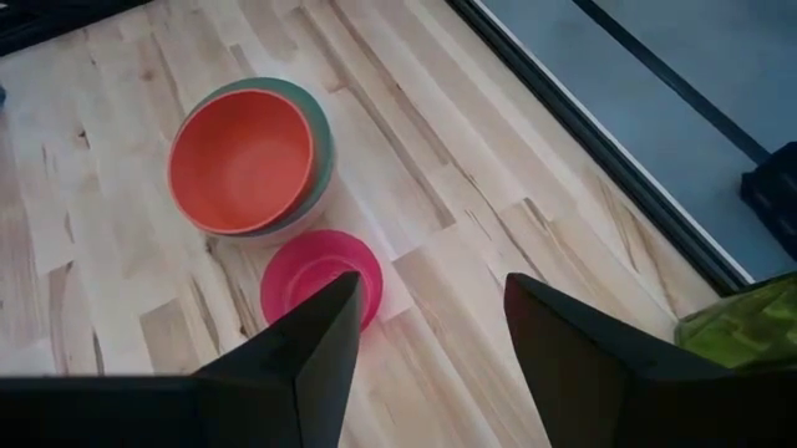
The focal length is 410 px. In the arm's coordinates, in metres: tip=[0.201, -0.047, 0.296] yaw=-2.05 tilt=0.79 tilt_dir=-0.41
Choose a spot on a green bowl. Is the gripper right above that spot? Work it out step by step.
Green bowl: pixel (272, 85)
Going straight down, the gripper lands at: (431, 376)
Gap right in the image ~ -0.157 m
Gap up in the image ~ 0.278 m
Image right, in the arm's axes = (cos(yaw), sin(yaw)) = (cos(-2.05), sin(-2.05)) = (-0.461, -0.887)
Image up, in the arm's axes = (-sin(yaw), cos(yaw)) = (0.887, -0.461)
Move = gap right * image right + gap up * image up = -0.157 * (-0.461, -0.887) + 0.278 * (0.887, -0.461) = (0.319, 0.011) m
Goal = tip + move = (0.201, -0.047) + (0.319, 0.011) = (0.520, -0.036) m
Distance to move = sqrt(0.319**2 + 0.011**2) = 0.319 m
Lined up (within 0.02 m)? 0.319 >= 0.02, so no
